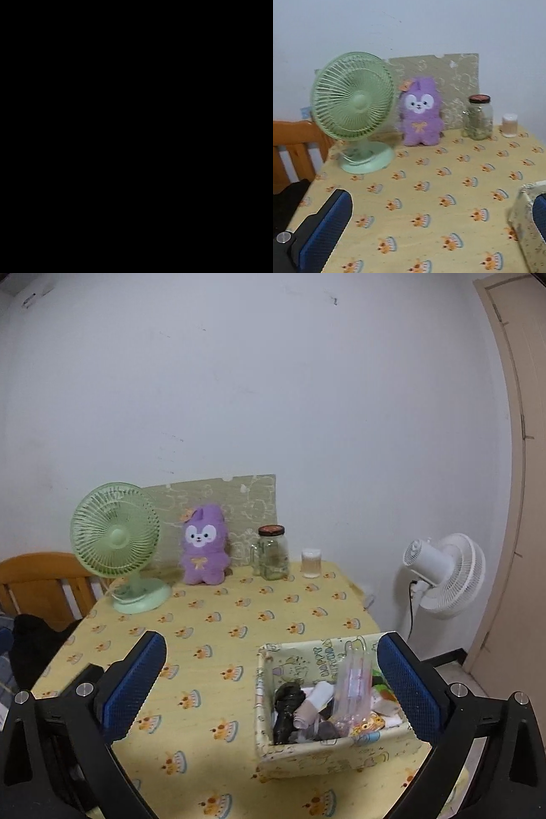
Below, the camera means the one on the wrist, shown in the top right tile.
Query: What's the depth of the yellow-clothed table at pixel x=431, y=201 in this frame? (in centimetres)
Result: 46.1
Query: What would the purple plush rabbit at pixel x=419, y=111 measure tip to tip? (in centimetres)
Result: 22.6
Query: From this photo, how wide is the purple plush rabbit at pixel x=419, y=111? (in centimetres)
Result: 13.4
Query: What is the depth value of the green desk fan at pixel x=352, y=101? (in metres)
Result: 0.456
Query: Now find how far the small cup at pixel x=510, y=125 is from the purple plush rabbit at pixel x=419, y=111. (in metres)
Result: 0.308
